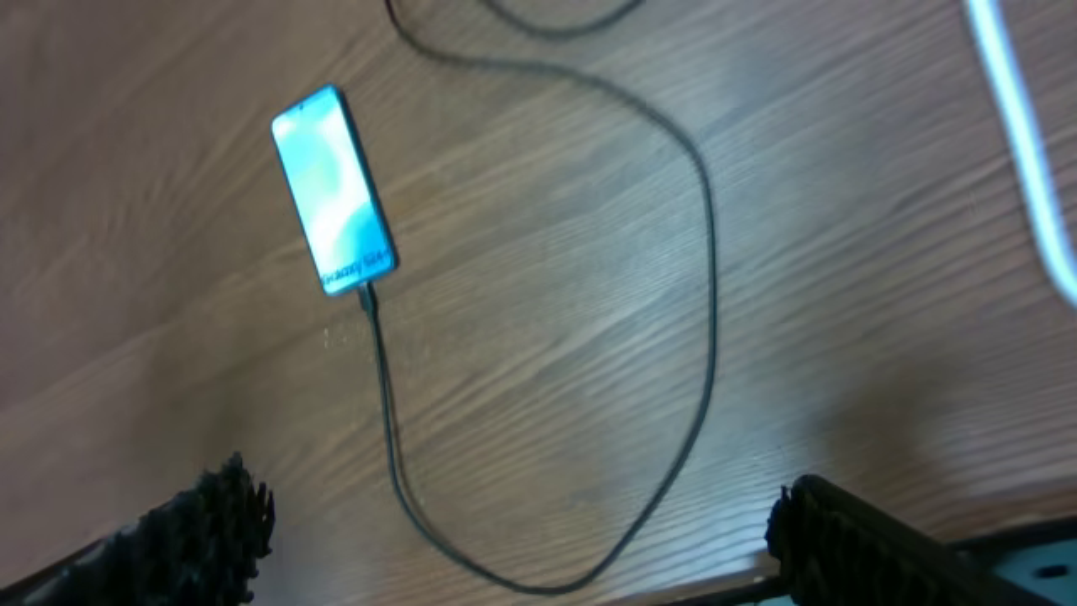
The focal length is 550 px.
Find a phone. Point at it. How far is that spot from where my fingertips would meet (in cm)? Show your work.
Where the fingertips would meet: at (532, 501), depth: about 9.5 cm
Phone: at (327, 174), depth: about 44.0 cm
Forward = object depth - fingertip depth = 44.0 - 9.5 = 34.5 cm
Right of the fingertips: about -16.7 cm
Down from the fingertips: about -13.7 cm
Distance = sqrt(forward^2 + right^2 + down^2) = sqrt(34.5^2 + (-16.7)^2 + (-13.7)^2) = 40.7 cm
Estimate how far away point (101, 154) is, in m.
0.538
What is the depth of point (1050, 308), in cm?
30.0
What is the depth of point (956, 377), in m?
0.317
